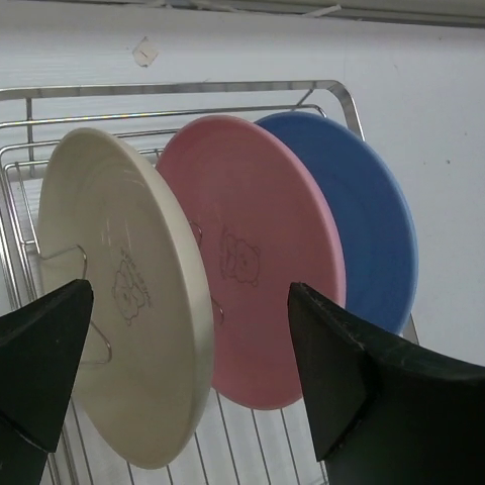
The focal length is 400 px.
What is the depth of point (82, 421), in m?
0.327
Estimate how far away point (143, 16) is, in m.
0.411
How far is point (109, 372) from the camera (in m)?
0.244
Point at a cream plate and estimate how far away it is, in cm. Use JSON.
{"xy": [106, 202], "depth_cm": 21.8}
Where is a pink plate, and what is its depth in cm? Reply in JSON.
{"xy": [257, 211], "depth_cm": 24.6}
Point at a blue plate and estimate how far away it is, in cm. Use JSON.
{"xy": [365, 197], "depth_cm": 24.4}
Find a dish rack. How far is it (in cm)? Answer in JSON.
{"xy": [241, 447], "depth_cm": 38.3}
